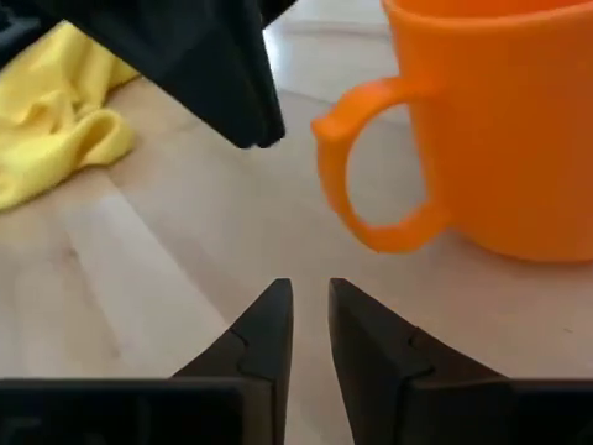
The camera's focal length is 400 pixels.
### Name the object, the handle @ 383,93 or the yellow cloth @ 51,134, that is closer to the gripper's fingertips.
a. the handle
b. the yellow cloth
a.

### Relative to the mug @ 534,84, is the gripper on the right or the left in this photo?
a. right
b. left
b.

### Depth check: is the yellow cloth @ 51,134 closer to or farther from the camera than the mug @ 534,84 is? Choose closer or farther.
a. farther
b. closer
a.

